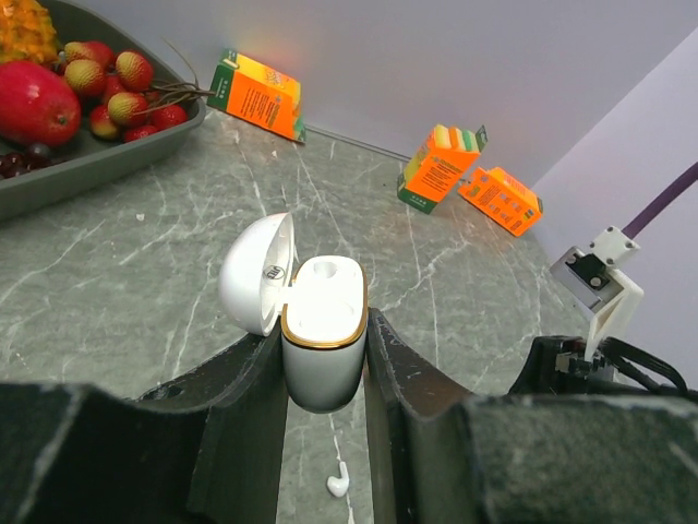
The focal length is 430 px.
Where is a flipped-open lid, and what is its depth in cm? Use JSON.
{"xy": [257, 264], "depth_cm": 10.5}
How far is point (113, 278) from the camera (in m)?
0.392
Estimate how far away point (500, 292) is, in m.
0.711
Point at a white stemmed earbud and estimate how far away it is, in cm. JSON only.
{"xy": [338, 486], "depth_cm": 35.9}
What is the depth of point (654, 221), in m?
0.772
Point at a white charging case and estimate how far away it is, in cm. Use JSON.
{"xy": [323, 306], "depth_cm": 11.8}
